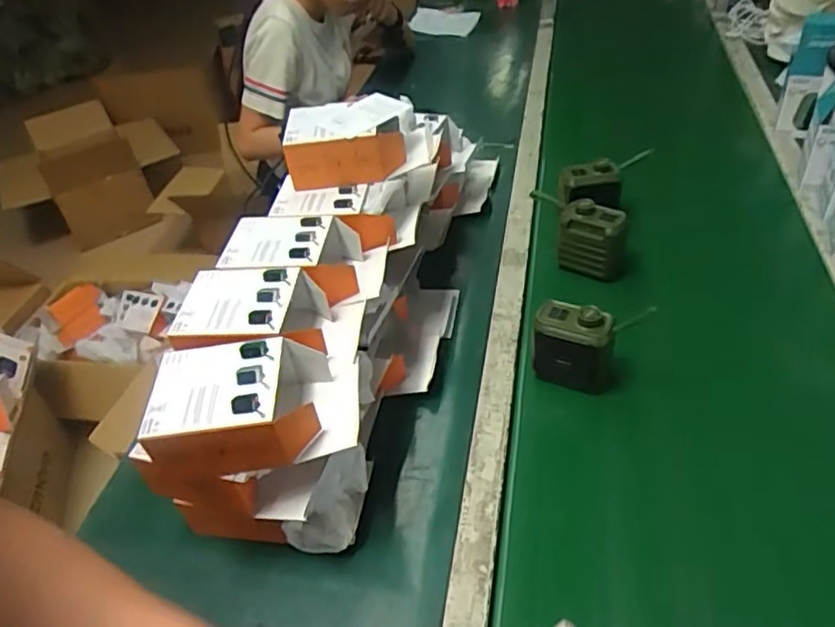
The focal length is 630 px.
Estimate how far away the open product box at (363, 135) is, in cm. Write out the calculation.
Edges: (284, 160), (425, 134)
Actual span ≈ 17.8 cm
Span in the image = √((425 - 284)² + (160 - 134)²) = 143 px
Depth = focal length · actual span / span in the image = 630 · 17.8 / 143 = 78.4 cm
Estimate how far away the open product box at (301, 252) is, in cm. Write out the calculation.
Edges: (233, 229), (383, 275)
Actual span ≈ 17.8 cm
Span in the image = √((383 - 233)² + (275 - 229)²) = 157 px
Depth = focal length · actual span / span in the image = 630 · 17.8 / 157 = 71.4 cm
